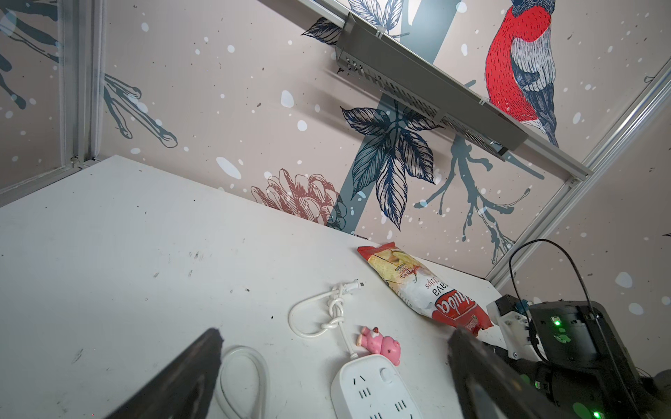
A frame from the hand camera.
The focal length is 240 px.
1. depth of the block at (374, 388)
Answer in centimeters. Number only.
29.1
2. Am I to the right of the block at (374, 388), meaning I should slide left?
No
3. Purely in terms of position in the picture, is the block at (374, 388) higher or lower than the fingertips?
Lower
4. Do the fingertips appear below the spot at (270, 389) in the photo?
No
